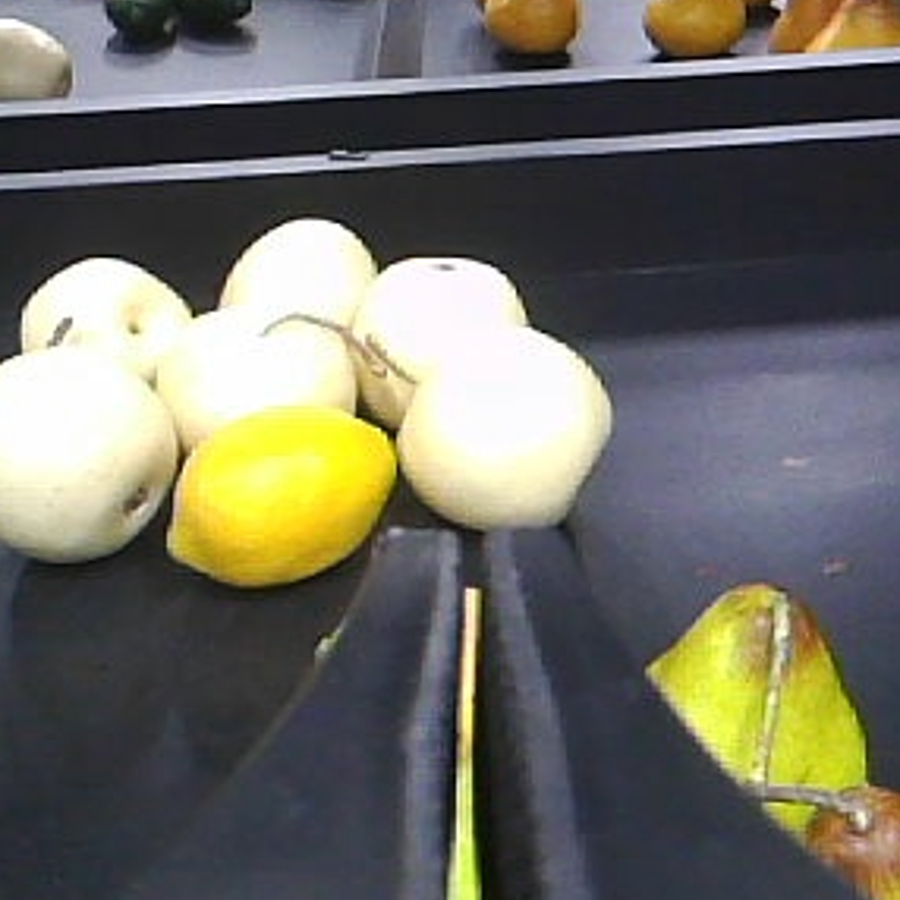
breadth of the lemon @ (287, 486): 3.2 inches
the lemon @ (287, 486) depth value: 22.7 inches
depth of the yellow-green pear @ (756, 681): 16.8 inches
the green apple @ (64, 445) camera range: 23.2 inches
